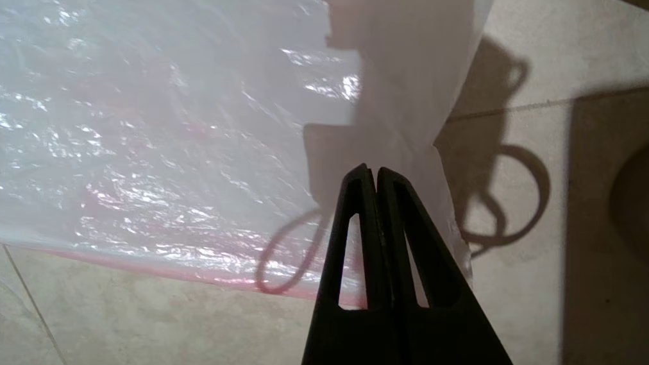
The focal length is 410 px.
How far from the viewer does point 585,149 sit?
1.009 ft

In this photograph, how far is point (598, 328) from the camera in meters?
0.35

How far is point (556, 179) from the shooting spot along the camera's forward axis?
317 millimetres

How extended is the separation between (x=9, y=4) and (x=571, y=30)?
343mm

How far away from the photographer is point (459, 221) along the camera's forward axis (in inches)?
13.25

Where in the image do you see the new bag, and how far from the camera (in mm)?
(158, 124), 259 mm

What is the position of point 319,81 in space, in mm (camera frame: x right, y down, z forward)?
(-3, -60, 250)

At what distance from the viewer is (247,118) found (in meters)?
0.25

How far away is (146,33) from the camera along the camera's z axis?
0.778 feet

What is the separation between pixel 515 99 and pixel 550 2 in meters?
0.07

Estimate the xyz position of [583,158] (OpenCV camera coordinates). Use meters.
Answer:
(0.200, -0.019, 0.310)

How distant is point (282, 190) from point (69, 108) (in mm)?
137

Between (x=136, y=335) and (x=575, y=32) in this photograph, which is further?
(x=136, y=335)

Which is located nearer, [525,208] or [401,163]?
[401,163]

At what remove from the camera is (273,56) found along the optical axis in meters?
0.25

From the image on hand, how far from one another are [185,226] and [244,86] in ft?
0.38

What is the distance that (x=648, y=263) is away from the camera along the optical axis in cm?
33.1

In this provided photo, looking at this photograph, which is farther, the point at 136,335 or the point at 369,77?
the point at 136,335
